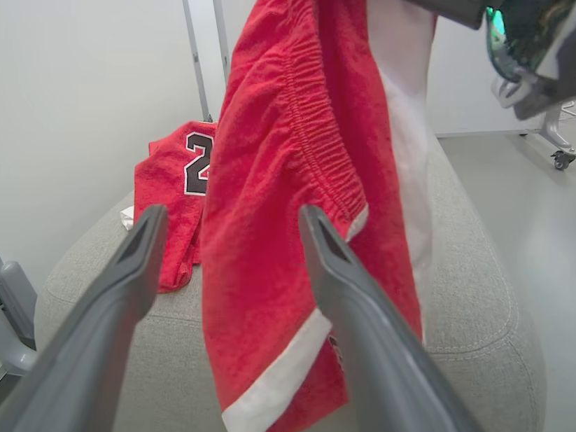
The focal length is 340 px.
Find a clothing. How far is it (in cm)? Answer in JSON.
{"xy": [322, 132], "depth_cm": 14.9}
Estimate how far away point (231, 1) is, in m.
1.153
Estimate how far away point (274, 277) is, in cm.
15.9
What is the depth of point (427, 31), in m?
0.153
